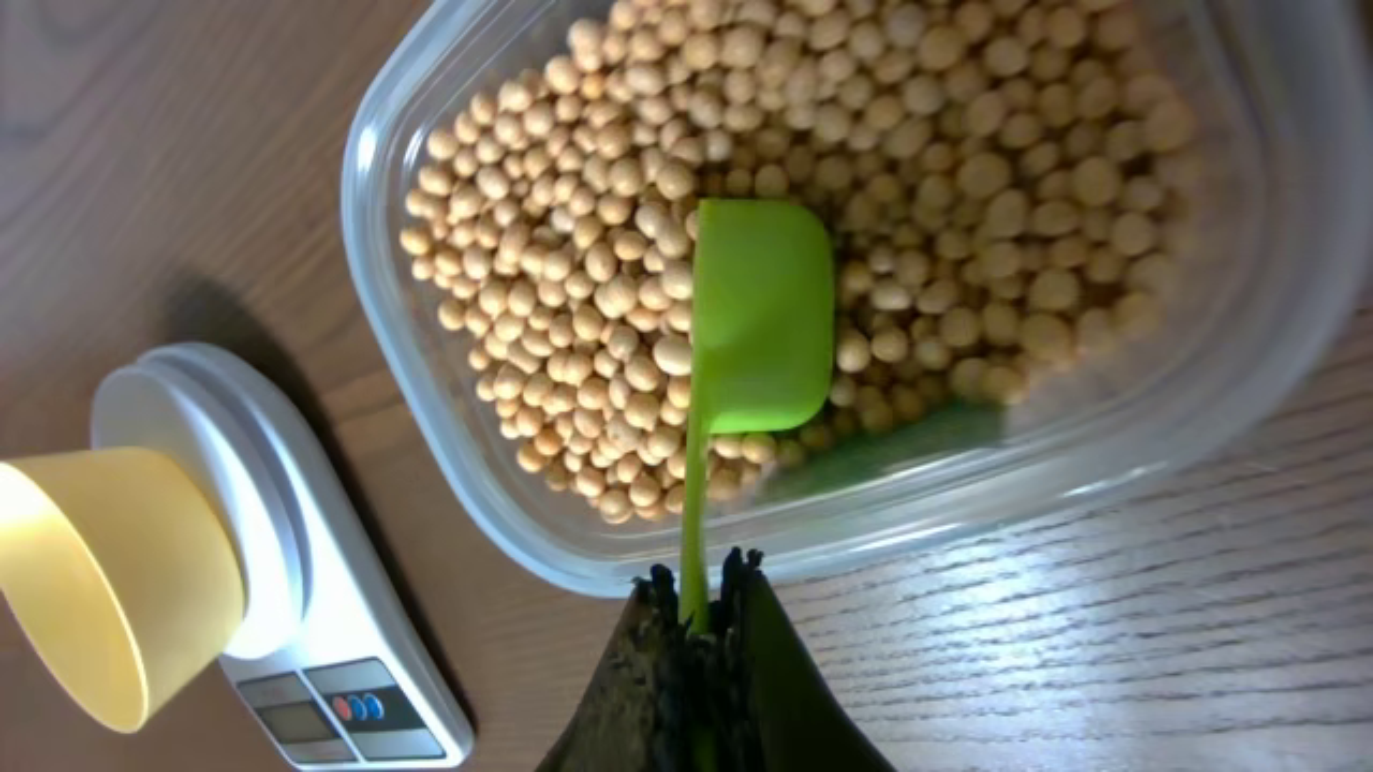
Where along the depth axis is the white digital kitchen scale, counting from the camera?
30.9 centimetres.
